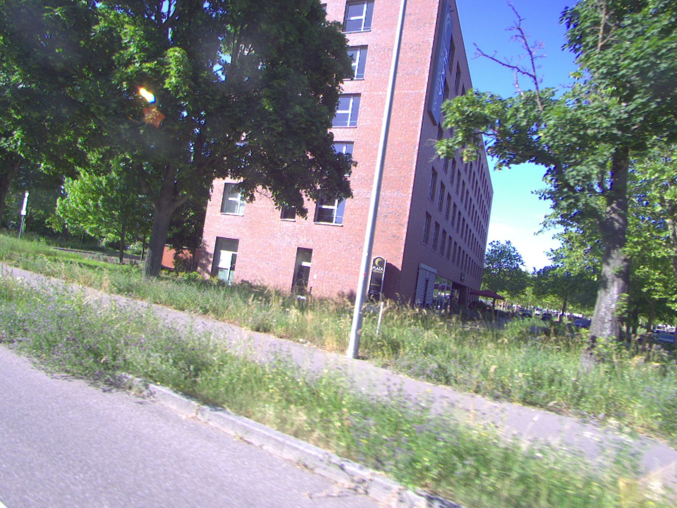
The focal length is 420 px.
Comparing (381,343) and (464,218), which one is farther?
(464,218)

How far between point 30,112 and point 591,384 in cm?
1249

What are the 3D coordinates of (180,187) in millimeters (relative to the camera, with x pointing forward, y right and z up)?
(12144, -4590, 1837)

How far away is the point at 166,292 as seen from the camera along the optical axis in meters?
11.6

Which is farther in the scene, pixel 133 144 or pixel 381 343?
pixel 133 144

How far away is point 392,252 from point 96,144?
1562 centimetres

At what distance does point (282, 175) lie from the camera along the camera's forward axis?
1759cm

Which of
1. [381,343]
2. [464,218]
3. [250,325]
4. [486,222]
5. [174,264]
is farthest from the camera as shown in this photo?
[486,222]

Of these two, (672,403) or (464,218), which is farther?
(464,218)

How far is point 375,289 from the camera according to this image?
79.1 ft

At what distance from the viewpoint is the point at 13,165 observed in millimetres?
19643

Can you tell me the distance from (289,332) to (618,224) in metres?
6.29

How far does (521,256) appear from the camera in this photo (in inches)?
3114

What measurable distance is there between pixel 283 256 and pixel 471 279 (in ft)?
129

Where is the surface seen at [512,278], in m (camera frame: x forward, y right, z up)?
(79.60, 33.17, -4.55)

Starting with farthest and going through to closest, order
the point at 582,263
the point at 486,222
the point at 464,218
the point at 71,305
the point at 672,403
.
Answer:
the point at 486,222 → the point at 464,218 → the point at 582,263 → the point at 71,305 → the point at 672,403

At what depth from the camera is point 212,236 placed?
29812 millimetres

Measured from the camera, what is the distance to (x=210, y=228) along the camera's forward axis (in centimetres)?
3001

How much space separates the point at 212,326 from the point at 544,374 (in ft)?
20.5

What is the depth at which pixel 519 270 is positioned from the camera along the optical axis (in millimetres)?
78720

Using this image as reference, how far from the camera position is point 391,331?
323 inches

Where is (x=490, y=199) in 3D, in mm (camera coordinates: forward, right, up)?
(72948, 26369, 9143)

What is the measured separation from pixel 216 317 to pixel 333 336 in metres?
3.03
